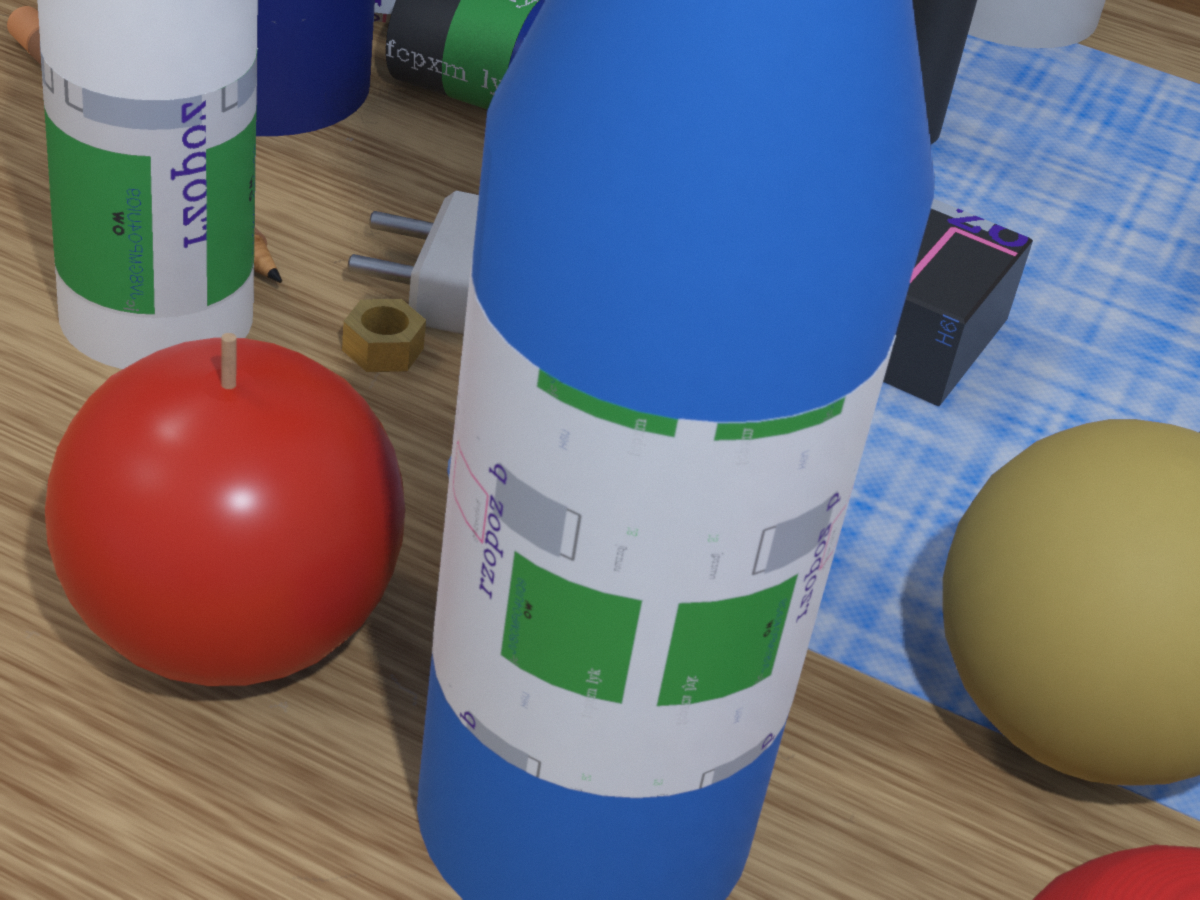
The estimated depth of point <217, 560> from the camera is 31.9cm.
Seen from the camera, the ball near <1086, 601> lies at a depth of 32.5cm.
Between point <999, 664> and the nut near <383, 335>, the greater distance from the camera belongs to the nut near <383, 335>.
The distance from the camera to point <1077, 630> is 32.6cm.
